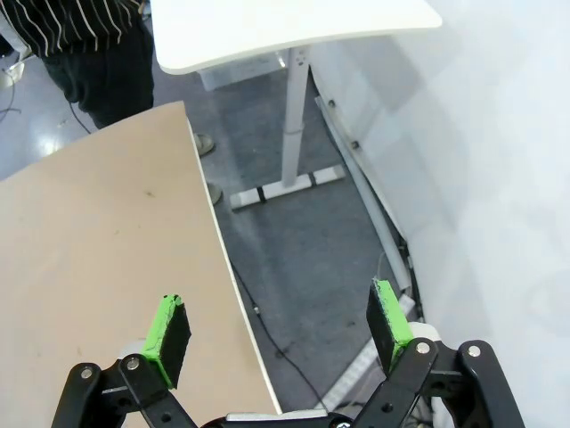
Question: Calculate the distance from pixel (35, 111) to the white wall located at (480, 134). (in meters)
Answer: 2.314

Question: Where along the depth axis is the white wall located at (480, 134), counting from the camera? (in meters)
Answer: 0.685

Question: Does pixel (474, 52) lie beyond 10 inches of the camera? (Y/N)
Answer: Y

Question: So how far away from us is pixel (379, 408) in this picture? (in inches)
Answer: 2.7

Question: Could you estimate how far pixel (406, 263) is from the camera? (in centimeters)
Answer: 130.0

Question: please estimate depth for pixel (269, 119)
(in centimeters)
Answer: 157.2

